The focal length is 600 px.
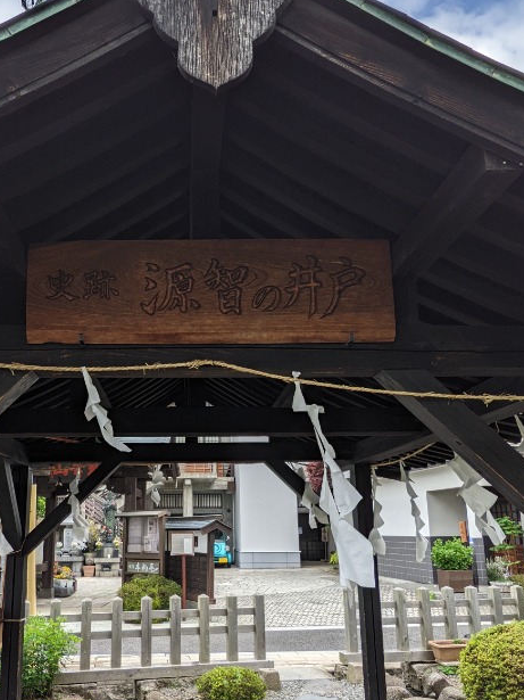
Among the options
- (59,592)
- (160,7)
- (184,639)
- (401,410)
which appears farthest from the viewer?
(59,592)

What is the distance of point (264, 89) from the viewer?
8.03 ft

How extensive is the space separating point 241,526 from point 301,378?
22.6 m

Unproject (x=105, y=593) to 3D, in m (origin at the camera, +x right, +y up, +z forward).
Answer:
(-4.57, -7.09, 16.59)

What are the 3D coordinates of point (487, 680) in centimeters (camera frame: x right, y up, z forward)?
(238, -352, 644)

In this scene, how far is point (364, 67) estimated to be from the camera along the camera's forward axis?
2.20m

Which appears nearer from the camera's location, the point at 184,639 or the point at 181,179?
the point at 181,179

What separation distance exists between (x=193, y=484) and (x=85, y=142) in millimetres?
17773

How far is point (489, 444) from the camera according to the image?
2.73 meters

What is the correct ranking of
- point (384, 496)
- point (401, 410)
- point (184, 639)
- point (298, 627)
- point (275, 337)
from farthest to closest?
1. point (384, 496)
2. point (298, 627)
3. point (184, 639)
4. point (401, 410)
5. point (275, 337)

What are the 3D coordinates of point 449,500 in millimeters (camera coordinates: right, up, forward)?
(5727, -4701, 19082)

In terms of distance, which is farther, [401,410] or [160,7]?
[401,410]

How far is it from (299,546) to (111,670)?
19047 millimetres

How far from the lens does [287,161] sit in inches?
107

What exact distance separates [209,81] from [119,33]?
405 millimetres

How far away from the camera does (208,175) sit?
2.70 m

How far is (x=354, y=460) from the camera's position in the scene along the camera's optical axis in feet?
20.3

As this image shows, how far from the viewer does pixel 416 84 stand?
2.23 meters

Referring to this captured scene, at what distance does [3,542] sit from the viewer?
5358mm

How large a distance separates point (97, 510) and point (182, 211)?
86.3 feet

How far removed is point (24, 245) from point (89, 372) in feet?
2.15

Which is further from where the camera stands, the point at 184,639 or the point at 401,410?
the point at 184,639

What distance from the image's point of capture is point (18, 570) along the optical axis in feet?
18.5
